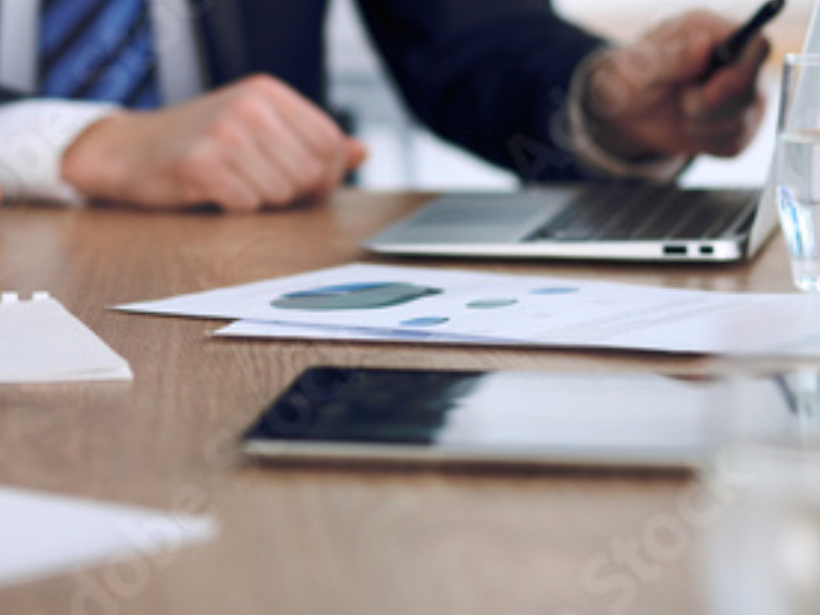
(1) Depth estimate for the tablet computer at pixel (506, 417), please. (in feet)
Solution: 3.0 feet from the camera.
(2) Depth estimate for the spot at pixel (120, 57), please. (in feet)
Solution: 6.5 feet from the camera.
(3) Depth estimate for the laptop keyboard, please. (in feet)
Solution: 4.6 feet from the camera.
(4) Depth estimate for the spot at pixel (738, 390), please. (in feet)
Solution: 2.4 feet from the camera.
